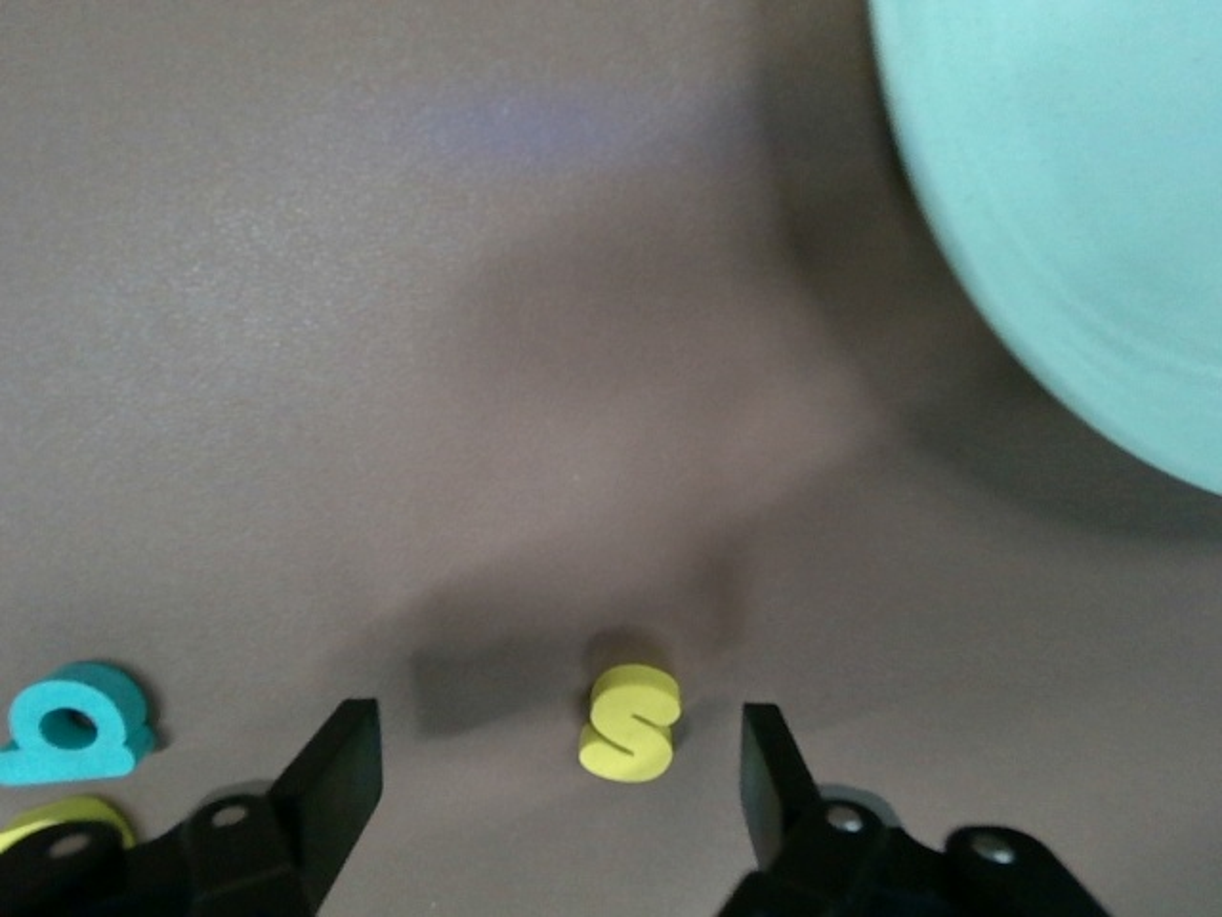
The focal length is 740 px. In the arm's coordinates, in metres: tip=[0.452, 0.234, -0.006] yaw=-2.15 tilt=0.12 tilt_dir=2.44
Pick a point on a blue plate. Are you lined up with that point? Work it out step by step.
Blue plate: at (1058, 125)
Going straight down, the gripper lands at: (567, 727)
Gap right in the picture ≈ 0.088 m
Gap up in the picture ≈ 0.122 m
Picture right, in the arm's axes = (cos(yaw), sin(yaw)) = (cos(-2.15), sin(-2.15)) = (-0.547, -0.837)
Picture up, in the arm's axes = (-sin(yaw), cos(yaw)) = (0.837, -0.547)
Move = gap right · picture right + gap up · picture up = 0.088 · (-0.547, -0.837) + 0.122 · (0.837, -0.547) = (0.054, -0.140) m
New position = tip + move = (0.452, 0.234) + (0.054, -0.140) = (0.506, 0.094) m
Length of the move = √(0.054² + (-0.140)²) = 0.150 m
Lined up (within 0.02 m)? 0.150 ≥ 0.02, so no
